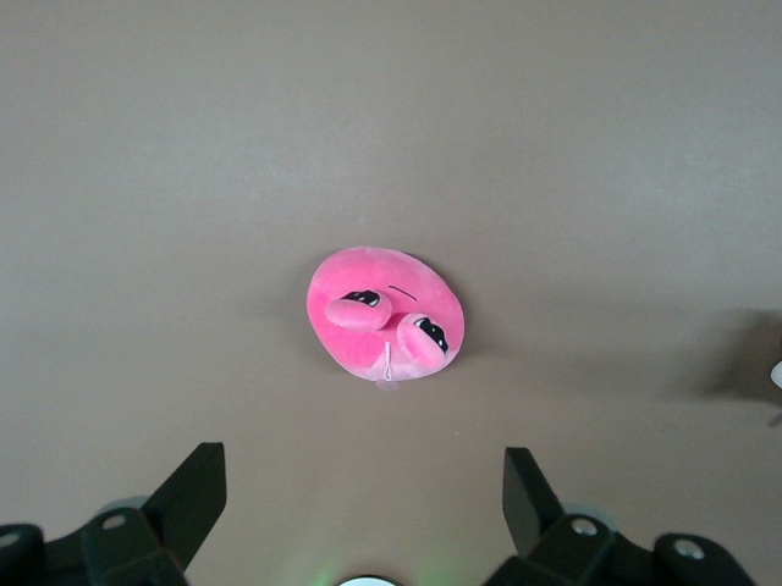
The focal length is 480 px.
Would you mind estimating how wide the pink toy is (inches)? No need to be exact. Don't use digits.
seven inches

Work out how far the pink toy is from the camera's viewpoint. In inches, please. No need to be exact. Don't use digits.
eighteen inches

